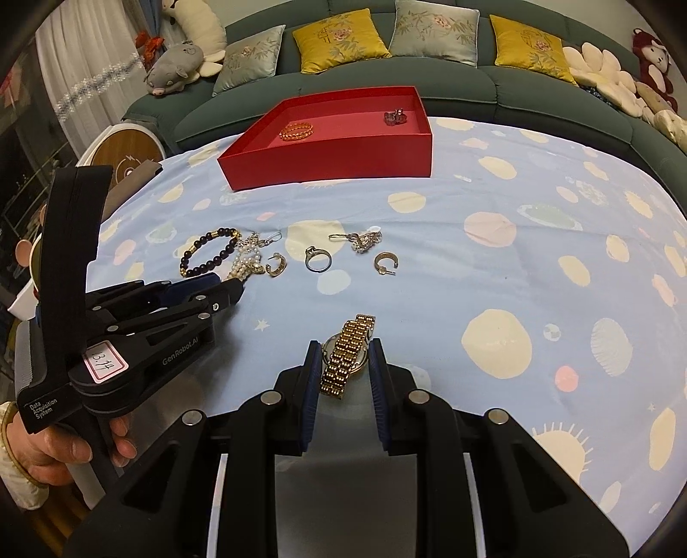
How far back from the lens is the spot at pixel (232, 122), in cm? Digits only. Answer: 88.4
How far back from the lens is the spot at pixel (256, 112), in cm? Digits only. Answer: 84.7
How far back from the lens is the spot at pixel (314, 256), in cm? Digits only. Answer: 20.7
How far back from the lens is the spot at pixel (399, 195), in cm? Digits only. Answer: 23.6
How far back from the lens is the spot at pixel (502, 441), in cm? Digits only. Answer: 5.2
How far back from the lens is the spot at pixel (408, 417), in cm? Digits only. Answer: 7.2
